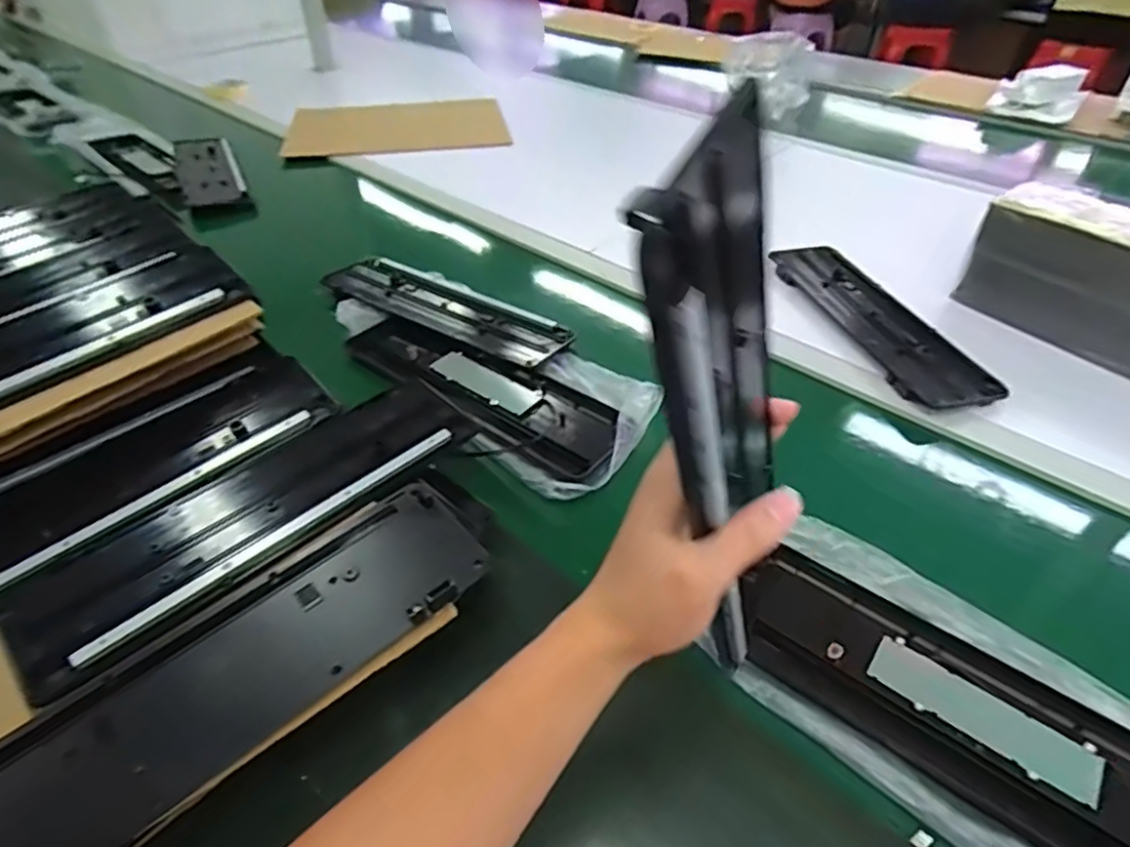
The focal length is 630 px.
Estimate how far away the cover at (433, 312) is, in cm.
81.6
